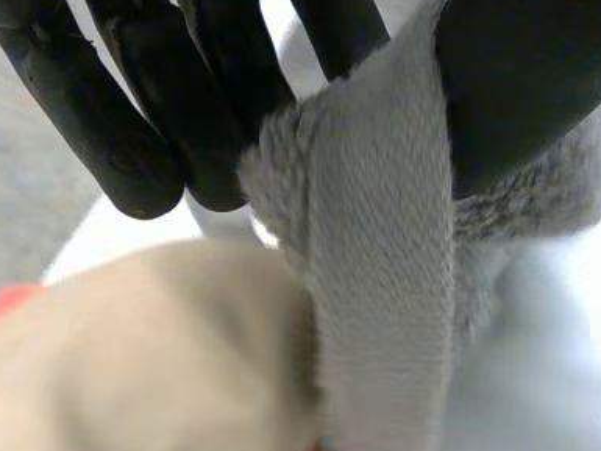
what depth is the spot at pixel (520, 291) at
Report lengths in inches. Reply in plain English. Seen from the camera, the spot at pixel (520, 291) lies at a depth of 7.9in.
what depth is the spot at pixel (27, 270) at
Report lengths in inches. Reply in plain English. Seen from the camera, the spot at pixel (27, 270) lies at a depth of 22.2in.
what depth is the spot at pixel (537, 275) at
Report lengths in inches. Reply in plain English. Seen from the camera, the spot at pixel (537, 275) lies at a depth of 7.9in.
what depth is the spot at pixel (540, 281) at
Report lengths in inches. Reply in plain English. Seen from the camera, the spot at pixel (540, 281) lies at a depth of 7.9in.
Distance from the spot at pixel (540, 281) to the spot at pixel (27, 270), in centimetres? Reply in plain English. Going straight from the spot at pixel (27, 270) to the spot at pixel (540, 281) covers 49.3cm.
